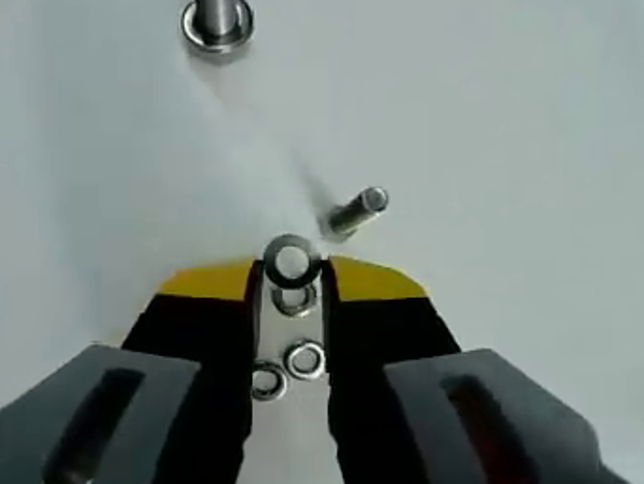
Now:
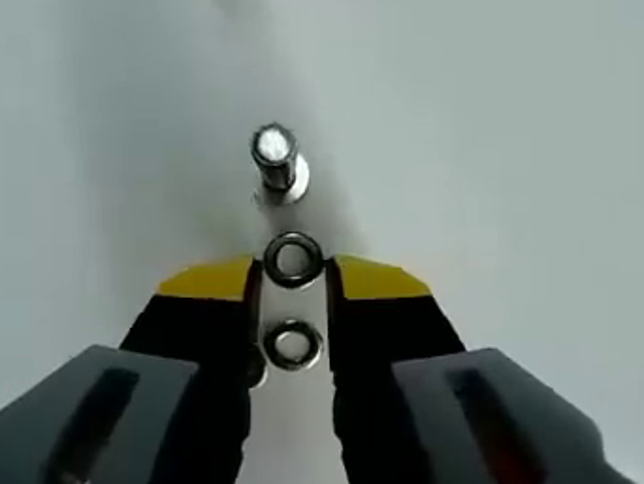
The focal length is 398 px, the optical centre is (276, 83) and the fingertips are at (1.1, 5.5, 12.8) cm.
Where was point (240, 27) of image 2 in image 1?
[238, 116]
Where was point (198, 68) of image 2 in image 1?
[208, 153]
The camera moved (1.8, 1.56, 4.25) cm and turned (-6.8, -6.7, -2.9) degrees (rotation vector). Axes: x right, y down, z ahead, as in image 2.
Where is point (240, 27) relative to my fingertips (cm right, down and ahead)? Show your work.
Match in image 1: (238, 116)
Lens distortion: small
With the camera's turn undone = (238, 116) rotated by (6.8, 6.7, 2.9) degrees = (284, 68)
Shift in x = 284 − 240 = 44 px
Pixels from centre = 284 − 276 = 8 px
Depth = (focal length × move right − pixels from centre × move ahead) ÷ shift = (398 × 1.8 − 8 × 4.25) ÷ 44 = (716.4 − 34) ÷ 44 = 682.4 ÷ 44 = 15.5 cm
Right of the camera = (x − centre x) × depth ÷ focal length = (240 − 276) × 15.5 ÷ 398 = -1.4 cm
Down from the camera = (y − centre y) × depth ÷ focal length = (27 − 83) × 15.5 ÷ 398 = -2.2 cm
Offset = (right, down, depth) − fingertips = (-1.4, -2.2, 15.5) − (1.1, 5.5, 12.8) = (-2.5, -7.7, 2.7) cm
Would the fingertips close on that exact spot? no
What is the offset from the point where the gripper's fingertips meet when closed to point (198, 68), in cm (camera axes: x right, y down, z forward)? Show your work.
Match in image 1: (208, 153)
Lens distortion: small
With the camera's turn undone = (208, 153) rotated by (6.8, 6.7, 2.9) degrees = (254, 102)
Shift in x = 254 − 198 = 56 px
Pixels from centre = 254 − 276 = -22 px
Depth = (focal length × move right − pixels from centre × move ahead) ÷ shift = (398 × 1.8 − (-22) × 4.25) ÷ 56 = (716.4 − (-93.5)) ÷ 56 = 809.9 ÷ 56 = 14.5 cm
Right of the camera = (x − centre x) × depth ÷ focal length = (198 − 276) × 14.5 ÷ 398 = -2.8 cm
Down from the camera = (y − centre y) × depth ÷ focal length = (68 − 83) × 14.5 ÷ 398 = -0.5 cm
Offset = (right, down, depth) − fingertips = (-2.8, -0.5, 14.5) − (1.1, 5.5, 12.8) = (-3.9, -6.0, 1.7) cm
Would the fingertips close on that exact spot? no
